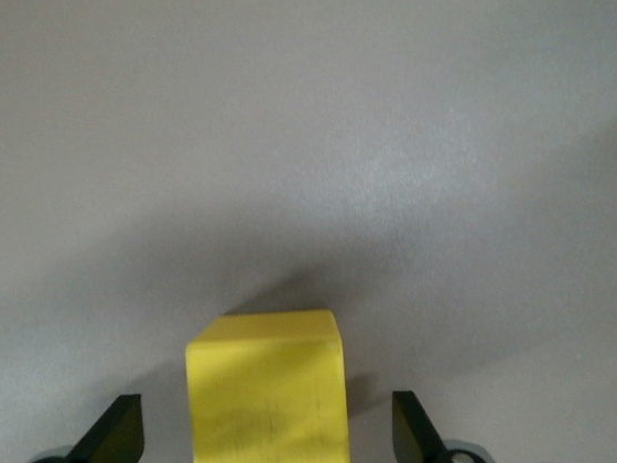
[INFO] estimated depth of the surface at 326,7: 18.3 cm
[INFO] extra camera distance the surface at 45,6 compared to the yellow block at 270,404: 4.5 cm
[INFO] line length the yellow block at 270,404 to the surface at 597,389: 14.0 cm
[INFO] the surface at 597,389 depth value: 17.9 cm
[INFO] the surface at 529,241 depth value: 18.0 cm
[INFO] the surface at 476,126 distance to camera: 18.1 cm
[INFO] the surface at 262,235 distance from viewpoint: 18.1 cm
